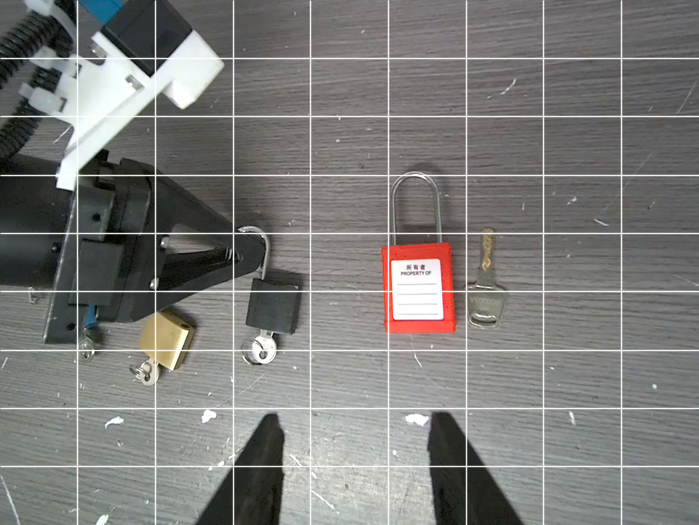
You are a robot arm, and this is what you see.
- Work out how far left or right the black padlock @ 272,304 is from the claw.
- Left 5 centimeters
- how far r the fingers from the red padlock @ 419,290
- Approx. 12 centimeters
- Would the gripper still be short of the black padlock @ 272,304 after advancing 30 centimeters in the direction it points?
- No
